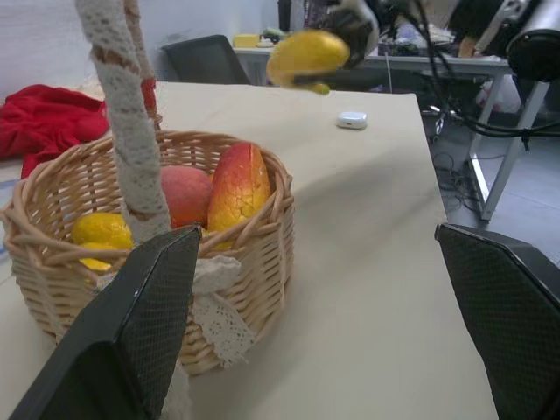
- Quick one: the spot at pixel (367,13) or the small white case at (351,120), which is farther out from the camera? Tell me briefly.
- It would be the small white case at (351,120).
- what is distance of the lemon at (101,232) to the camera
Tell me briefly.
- The camera is 26.6 centimeters from the lemon at (101,232).
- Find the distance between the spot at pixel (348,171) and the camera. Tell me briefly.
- 46.8 centimeters.
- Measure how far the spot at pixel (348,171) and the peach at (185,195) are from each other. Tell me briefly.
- It comes to 25.5 centimeters.
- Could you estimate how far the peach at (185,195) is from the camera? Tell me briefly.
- Roughly 28.4 centimeters from the viewpoint.
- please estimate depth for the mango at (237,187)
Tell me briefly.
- I'd estimate 26.0 centimeters.
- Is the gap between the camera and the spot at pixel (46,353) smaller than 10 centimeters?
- no
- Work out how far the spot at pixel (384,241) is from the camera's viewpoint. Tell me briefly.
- Around 34.6 centimeters.
